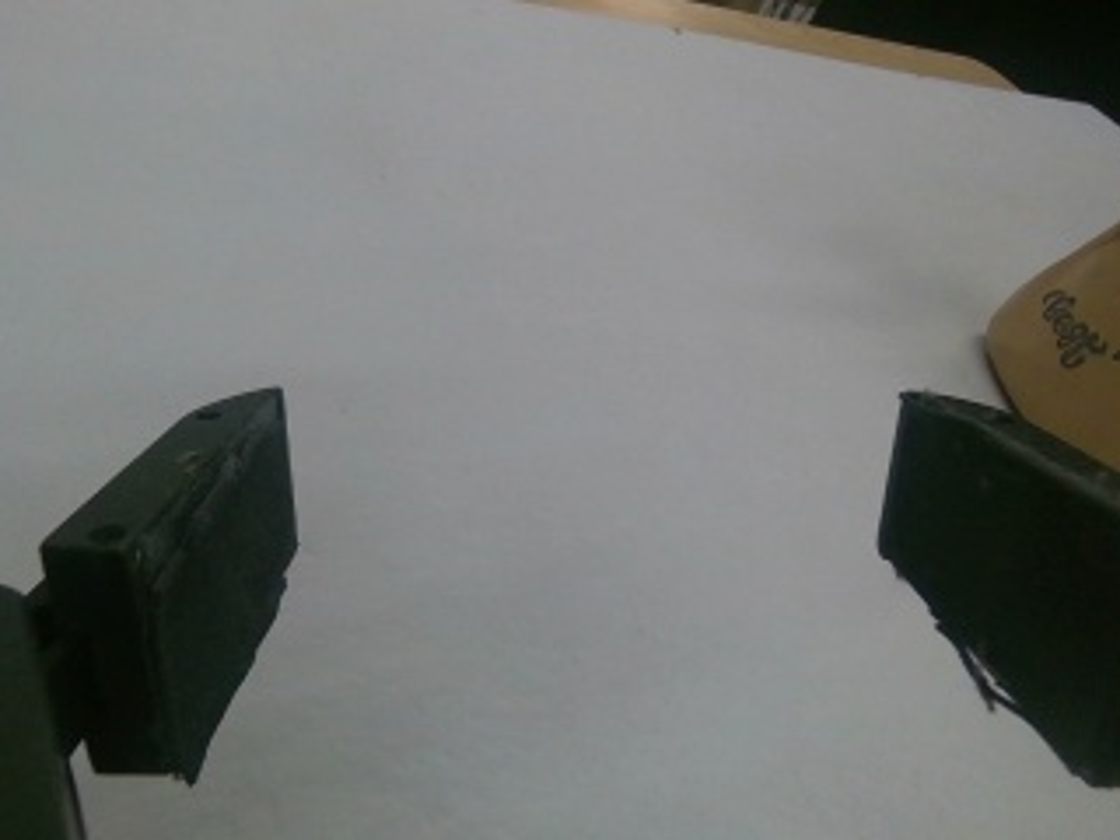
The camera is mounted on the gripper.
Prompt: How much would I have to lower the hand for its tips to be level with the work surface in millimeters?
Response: 60

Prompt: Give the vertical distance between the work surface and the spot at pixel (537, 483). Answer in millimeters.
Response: 0

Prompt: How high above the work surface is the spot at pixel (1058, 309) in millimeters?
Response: 34

